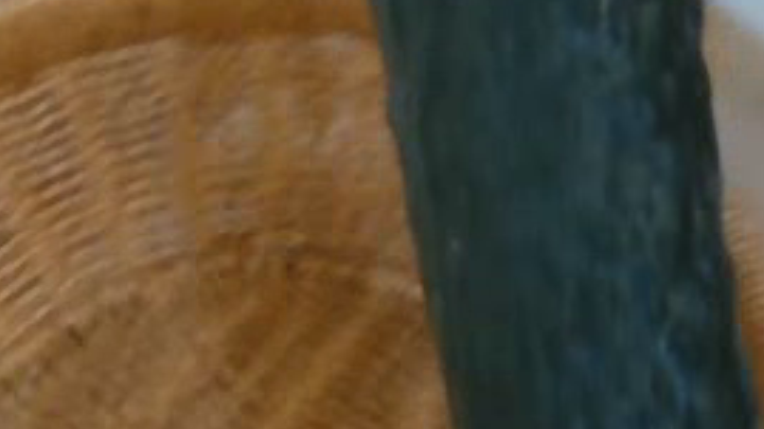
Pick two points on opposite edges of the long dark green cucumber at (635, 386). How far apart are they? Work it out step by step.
Physical size ~ 2.7 cm
Endpoints: (454, 419), (745, 367)
Size in pixels = sqrt((745 - 454)**2 + (419 - 367)**2) = 296 px
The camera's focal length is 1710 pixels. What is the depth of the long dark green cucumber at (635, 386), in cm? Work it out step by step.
Distance from the camera = focal length * physical size / size in pixels = 1710 * 2.7 / 296 = 15.6 cm
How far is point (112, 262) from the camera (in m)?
0.454
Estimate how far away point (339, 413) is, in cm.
43.3
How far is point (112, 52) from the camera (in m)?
0.427
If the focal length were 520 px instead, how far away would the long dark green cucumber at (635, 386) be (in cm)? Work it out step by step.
Distance from the camera = focal length * physical size / size in pixels = 520 * 2.7 / 296 = 4.7 cm
